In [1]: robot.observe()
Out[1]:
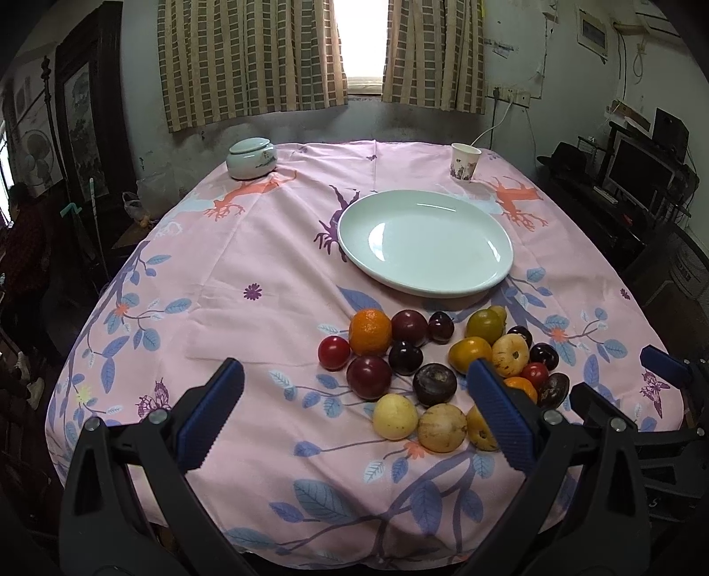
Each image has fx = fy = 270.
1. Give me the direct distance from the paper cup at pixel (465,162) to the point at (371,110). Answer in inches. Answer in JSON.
{"estimate_in": 30.6}
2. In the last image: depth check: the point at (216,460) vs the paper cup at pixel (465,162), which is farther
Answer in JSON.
{"estimate": "paper cup at pixel (465,162)"}
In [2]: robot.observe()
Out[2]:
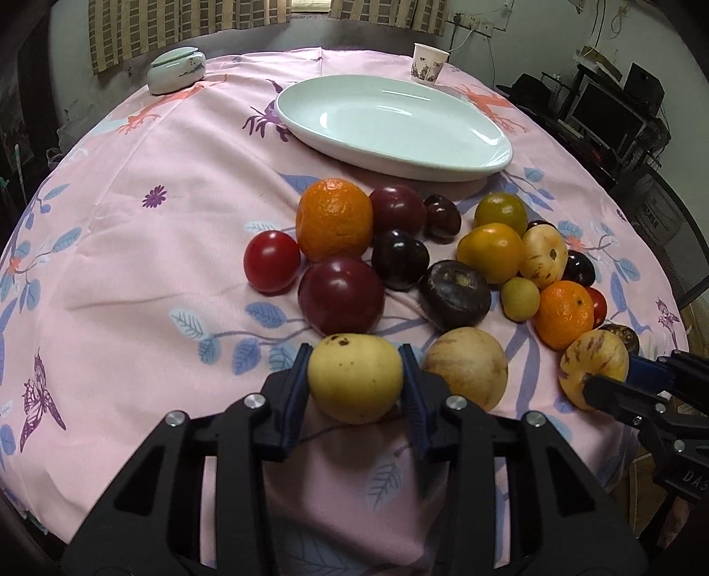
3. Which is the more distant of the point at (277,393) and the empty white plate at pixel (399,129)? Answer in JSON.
{"estimate": "empty white plate at pixel (399,129)"}
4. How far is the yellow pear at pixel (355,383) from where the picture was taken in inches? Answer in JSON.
{"estimate_in": 3.5}
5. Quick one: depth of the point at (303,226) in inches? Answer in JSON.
{"estimate_in": 5.2}
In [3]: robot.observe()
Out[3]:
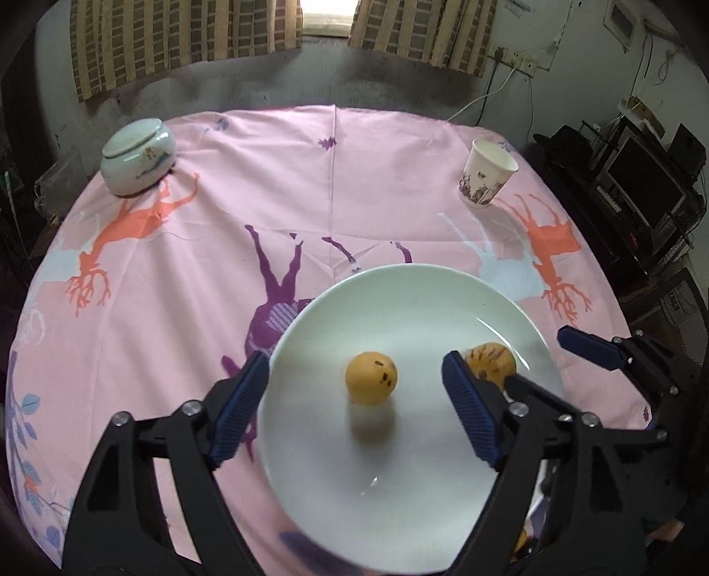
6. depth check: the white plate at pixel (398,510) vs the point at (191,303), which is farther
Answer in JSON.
{"estimate": "point at (191,303)"}
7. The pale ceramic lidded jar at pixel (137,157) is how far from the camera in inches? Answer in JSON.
{"estimate_in": 10.2}
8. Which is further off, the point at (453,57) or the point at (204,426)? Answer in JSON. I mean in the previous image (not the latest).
{"estimate": "point at (453,57)"}
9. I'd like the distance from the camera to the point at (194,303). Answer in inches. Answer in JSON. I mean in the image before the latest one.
{"estimate_in": 5.1}
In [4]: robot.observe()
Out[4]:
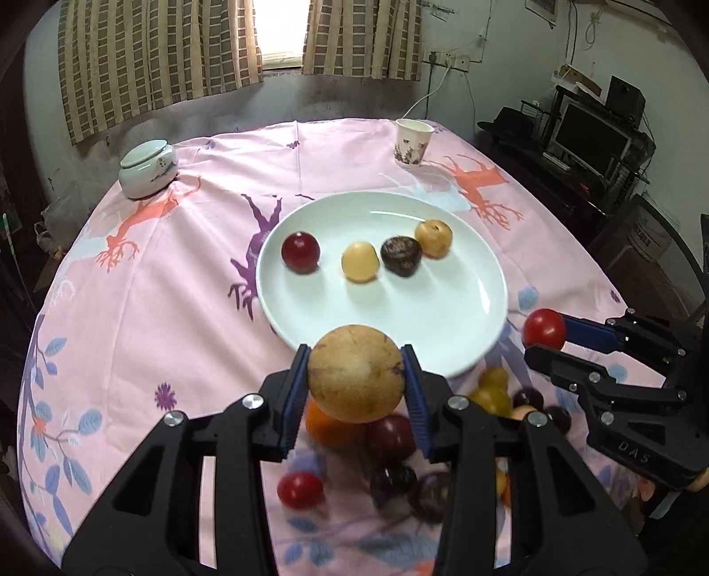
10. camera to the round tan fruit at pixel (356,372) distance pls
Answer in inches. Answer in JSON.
{"estimate_in": 3.7}
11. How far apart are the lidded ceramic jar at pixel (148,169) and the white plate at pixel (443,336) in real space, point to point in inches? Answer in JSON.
{"estimate_in": 21.5}
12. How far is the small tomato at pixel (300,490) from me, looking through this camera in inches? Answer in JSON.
{"estimate_in": 5.4}
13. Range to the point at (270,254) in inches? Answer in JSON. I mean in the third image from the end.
{"estimate_in": 5.1}
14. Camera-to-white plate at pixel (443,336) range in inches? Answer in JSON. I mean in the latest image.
{"estimate_in": 9.6}
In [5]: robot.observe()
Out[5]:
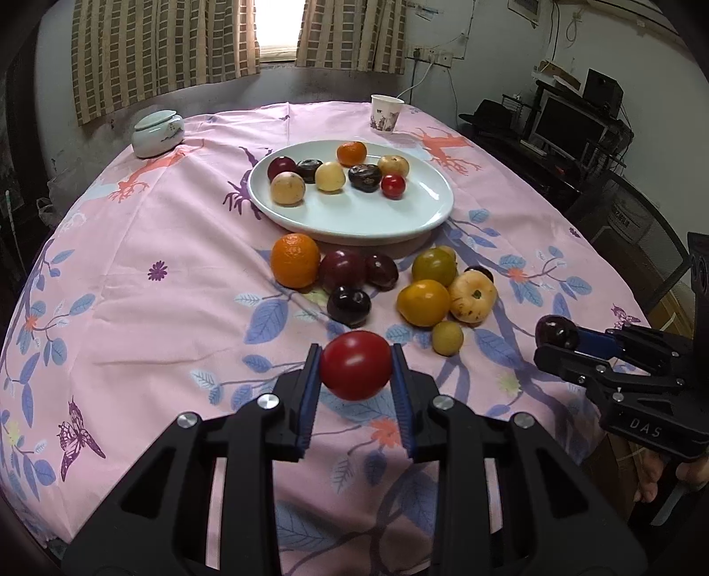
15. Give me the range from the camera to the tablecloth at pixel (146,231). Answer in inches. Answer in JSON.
{"estimate_in": 10.5}
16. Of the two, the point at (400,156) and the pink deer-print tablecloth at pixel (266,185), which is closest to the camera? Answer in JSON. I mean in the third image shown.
{"estimate": "pink deer-print tablecloth at pixel (266,185)"}
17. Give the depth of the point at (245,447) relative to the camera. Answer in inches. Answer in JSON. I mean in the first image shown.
{"estimate_in": 7.3}
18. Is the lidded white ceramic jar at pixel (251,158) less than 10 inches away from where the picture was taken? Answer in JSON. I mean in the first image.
{"estimate": false}
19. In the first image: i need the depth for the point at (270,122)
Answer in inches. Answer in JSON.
{"estimate_in": 43.9}
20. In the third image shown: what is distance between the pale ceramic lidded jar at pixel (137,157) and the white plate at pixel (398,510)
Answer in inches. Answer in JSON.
{"estimate_in": 19.4}
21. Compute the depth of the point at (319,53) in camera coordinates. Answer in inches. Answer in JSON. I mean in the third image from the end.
{"estimate_in": 26.5}
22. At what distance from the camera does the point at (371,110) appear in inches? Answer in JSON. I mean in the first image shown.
{"estimate_in": 42.7}
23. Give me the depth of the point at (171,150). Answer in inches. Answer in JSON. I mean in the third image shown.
{"estimate_in": 12.2}
